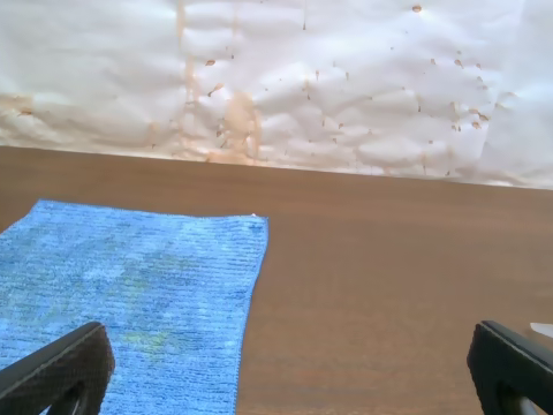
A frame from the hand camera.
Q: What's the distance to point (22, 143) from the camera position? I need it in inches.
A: 25.5 inches
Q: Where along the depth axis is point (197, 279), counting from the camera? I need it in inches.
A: 14.6 inches
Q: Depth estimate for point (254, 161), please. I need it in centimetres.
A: 63.5 centimetres
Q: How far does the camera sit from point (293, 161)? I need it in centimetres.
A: 63.0 centimetres
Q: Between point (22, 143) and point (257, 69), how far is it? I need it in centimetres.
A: 43.0 centimetres
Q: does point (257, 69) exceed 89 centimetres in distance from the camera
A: nope
